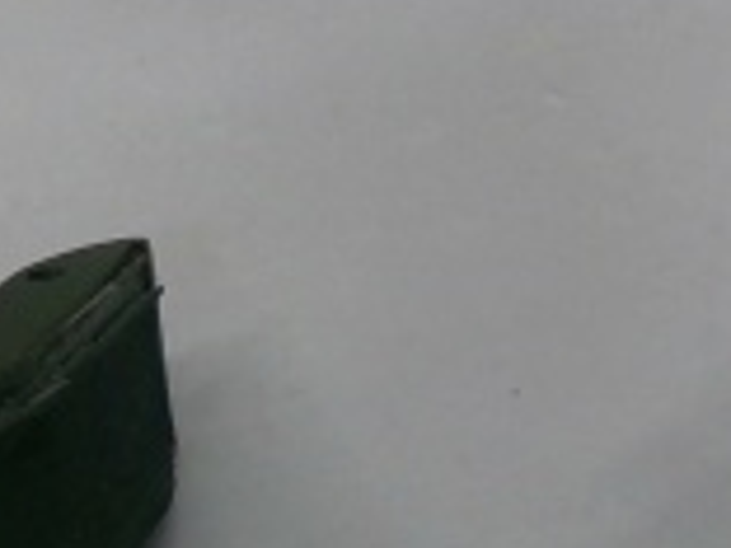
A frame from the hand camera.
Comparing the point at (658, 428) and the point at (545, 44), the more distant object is the point at (545, 44).
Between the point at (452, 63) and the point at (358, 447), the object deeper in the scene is the point at (452, 63).
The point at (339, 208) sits 119 millimetres from the camera.
